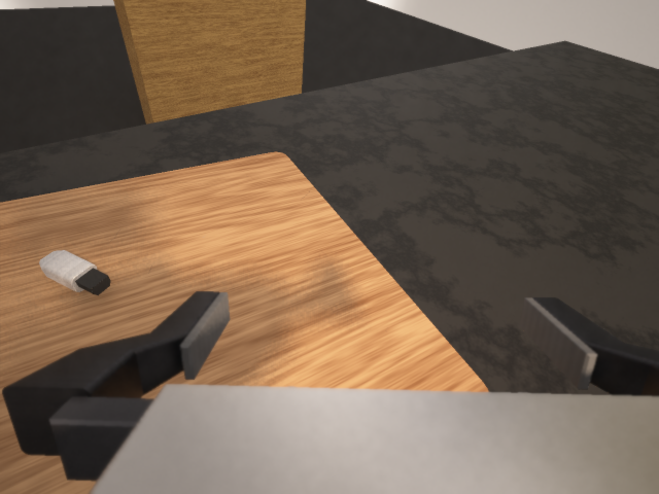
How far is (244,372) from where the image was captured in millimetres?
209

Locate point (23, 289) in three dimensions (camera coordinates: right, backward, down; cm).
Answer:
(-20.0, -23.3, 2.8)

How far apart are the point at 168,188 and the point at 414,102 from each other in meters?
0.381

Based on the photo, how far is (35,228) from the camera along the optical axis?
10.74 inches

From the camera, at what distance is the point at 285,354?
22.0cm

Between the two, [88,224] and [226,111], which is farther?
[226,111]

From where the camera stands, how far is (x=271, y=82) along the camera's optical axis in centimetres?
200.4

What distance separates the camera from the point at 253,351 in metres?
0.219

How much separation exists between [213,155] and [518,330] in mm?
321

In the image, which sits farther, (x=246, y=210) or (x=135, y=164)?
(x=135, y=164)

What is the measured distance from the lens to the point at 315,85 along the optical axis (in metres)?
2.669

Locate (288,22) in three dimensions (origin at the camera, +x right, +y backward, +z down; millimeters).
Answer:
(-211, -1857, -1169)

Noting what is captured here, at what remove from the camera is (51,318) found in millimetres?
221

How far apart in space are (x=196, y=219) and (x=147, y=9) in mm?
1615

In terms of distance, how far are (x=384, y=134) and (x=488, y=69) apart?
397 millimetres

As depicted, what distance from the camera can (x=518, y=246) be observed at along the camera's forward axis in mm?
319

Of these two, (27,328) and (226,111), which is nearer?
(27,328)
